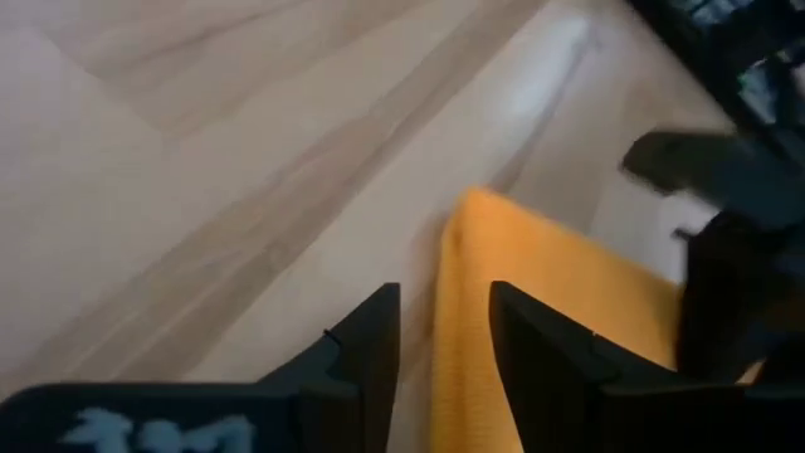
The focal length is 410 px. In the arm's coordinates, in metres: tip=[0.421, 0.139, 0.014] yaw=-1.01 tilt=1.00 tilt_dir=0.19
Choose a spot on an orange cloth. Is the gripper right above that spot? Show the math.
Orange cloth: pixel (505, 244)
Spot straight below the gripper: (400, 321)
Offset right in the picture ≈ 0.042 m
Offset up in the picture ≈ 0.034 m
Picture right, in the arm's axes = (cos(yaw), sin(yaw)) = (cos(-1.01), sin(-1.01)) = (0.532, -0.847)
Picture up, in the arm's axes = (-sin(yaw), cos(yaw)) = (0.847, 0.532)
Move = offset right · picture right + offset up · picture up = 0.042 · (0.532, -0.847) + 0.034 · (0.847, 0.532) = (0.051, -0.017) m
Goal = tip + move = (0.421, 0.139) + (0.051, -0.017) = (0.472, 0.122) m
Distance to move = √(0.051² + (-0.017)²) = 0.054 m
Lined up (within 0.02 m)? 0.054 ≥ 0.02, so no
